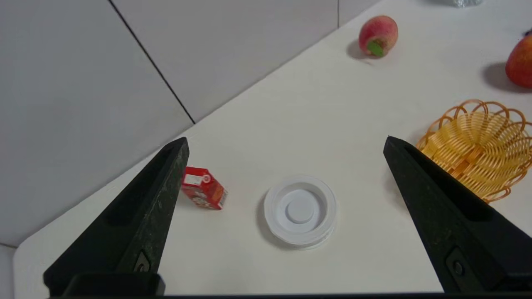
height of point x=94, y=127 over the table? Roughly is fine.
12 cm
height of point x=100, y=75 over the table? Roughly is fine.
18 cm
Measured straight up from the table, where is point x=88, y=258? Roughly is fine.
34 cm
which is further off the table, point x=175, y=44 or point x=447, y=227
point x=447, y=227
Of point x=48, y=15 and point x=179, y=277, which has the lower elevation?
point x=179, y=277
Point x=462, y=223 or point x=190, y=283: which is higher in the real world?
point x=462, y=223
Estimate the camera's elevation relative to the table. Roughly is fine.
40 cm
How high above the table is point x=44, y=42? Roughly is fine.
26 cm
